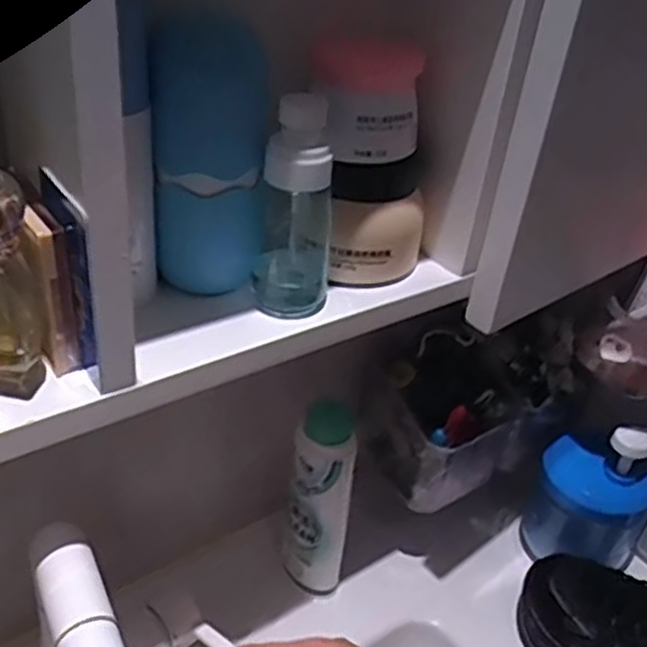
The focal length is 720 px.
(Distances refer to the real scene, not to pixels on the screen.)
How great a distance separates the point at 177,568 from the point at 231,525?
55 mm

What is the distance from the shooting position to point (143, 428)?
0.56m

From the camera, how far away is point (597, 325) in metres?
0.55

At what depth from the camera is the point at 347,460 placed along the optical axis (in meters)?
0.51

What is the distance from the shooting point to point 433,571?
0.62 m

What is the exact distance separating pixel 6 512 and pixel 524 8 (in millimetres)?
451

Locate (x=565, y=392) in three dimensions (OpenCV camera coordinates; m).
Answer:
(0.205, 0.059, 0.616)

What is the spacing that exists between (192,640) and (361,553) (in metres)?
0.20

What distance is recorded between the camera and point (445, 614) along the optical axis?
0.58 m

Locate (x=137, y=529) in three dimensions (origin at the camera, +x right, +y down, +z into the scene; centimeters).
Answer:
(-14.2, 15.7, 55.3)

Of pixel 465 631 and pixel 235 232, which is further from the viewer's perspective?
pixel 465 631

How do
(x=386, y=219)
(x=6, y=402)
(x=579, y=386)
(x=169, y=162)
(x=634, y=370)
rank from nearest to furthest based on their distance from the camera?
(x=6, y=402), (x=169, y=162), (x=386, y=219), (x=634, y=370), (x=579, y=386)

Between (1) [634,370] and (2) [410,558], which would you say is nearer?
(1) [634,370]

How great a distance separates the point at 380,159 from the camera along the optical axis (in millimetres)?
375

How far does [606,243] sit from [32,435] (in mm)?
421

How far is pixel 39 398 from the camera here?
1.009 feet

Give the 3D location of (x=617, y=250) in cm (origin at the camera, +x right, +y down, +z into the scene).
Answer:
(21.8, -5.4, 53.9)

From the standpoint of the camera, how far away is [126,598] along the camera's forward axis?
0.53 m

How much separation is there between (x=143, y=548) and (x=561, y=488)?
329 millimetres

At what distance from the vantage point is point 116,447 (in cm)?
54.4

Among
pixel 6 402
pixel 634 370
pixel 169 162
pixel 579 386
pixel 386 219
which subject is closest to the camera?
pixel 6 402

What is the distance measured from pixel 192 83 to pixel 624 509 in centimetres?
46.4

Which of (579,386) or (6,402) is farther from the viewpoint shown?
(579,386)
